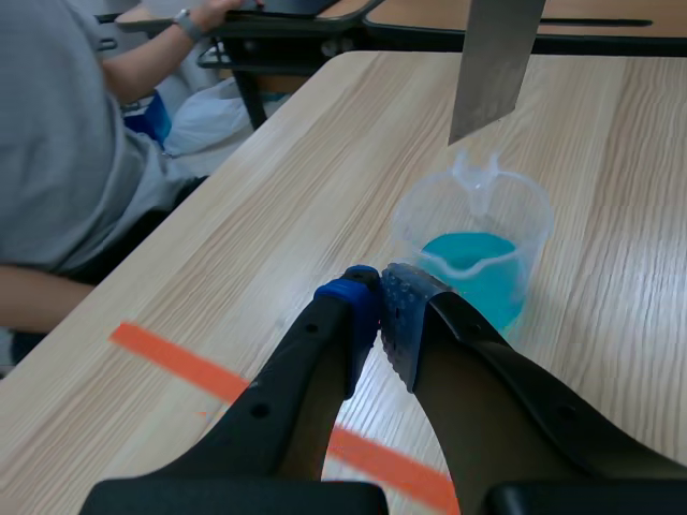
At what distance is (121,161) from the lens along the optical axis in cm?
66.9

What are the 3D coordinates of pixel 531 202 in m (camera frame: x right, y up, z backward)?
(0.117, 0.041, -0.266)

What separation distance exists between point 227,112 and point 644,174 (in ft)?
6.159

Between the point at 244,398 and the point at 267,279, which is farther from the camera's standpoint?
the point at 267,279

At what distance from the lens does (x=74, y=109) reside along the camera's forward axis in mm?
624

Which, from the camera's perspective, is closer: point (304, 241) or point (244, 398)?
point (244, 398)

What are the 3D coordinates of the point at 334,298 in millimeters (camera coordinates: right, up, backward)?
(-3, -8, -105)

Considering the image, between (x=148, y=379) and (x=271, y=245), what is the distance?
155mm

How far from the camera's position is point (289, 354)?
82 millimetres

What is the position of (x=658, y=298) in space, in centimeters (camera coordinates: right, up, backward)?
(21.6, -2.2, -28.8)

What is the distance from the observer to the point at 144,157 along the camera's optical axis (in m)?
0.735

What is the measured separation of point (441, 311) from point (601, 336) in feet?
0.784

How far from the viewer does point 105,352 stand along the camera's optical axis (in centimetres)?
35.4

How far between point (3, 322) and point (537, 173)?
65.3 centimetres

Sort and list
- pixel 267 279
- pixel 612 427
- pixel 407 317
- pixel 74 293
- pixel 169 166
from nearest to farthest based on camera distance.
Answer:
pixel 612 427 → pixel 407 317 → pixel 267 279 → pixel 74 293 → pixel 169 166

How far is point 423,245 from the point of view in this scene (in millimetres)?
315

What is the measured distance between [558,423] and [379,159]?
1.368 ft

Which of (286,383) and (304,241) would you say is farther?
(304,241)

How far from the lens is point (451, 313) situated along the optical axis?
95 millimetres

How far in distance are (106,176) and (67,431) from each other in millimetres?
455

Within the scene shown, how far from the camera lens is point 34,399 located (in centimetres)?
33.6

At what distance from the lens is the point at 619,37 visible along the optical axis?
20.74 inches

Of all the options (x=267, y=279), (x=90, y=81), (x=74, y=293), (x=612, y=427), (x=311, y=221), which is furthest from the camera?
(x=90, y=81)
